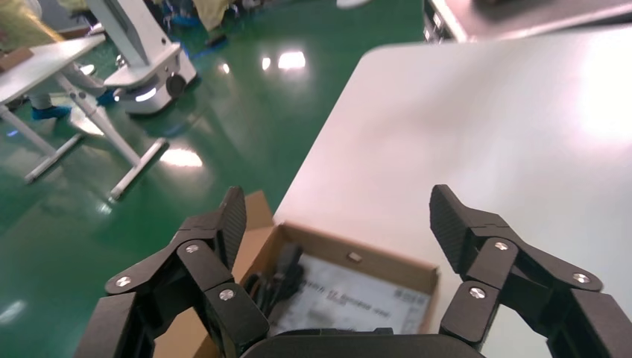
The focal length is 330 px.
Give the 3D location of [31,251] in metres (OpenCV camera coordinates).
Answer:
(-1.427, 0.344, 1.608)

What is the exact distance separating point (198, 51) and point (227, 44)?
272mm

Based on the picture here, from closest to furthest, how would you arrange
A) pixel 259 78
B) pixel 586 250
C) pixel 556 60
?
1. pixel 586 250
2. pixel 556 60
3. pixel 259 78

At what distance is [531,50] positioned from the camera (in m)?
0.541

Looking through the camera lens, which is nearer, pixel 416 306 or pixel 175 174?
pixel 416 306

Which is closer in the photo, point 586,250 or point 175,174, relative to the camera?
point 586,250

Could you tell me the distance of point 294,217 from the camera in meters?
0.442

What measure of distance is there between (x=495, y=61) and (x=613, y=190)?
0.975ft

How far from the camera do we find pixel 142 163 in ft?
6.125

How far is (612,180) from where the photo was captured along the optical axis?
13.79 inches

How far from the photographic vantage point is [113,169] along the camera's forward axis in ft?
6.354

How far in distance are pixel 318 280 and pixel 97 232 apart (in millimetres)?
1660

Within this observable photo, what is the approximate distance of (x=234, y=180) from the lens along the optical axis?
1.652 meters

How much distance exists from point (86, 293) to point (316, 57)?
1.987m

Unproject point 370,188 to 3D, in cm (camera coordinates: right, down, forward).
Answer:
(7.2, 0.7, 43.8)

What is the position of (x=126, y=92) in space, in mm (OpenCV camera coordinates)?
(-1299, -620, 2195)

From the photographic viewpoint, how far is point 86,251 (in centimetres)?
153.7

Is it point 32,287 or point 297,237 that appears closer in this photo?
point 297,237

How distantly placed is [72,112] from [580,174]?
3.249 metres

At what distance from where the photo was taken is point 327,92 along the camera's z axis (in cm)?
204.7

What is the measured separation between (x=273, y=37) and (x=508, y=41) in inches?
98.40

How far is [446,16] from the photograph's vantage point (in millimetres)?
1237

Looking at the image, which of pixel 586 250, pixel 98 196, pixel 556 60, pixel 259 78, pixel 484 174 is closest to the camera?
pixel 586 250
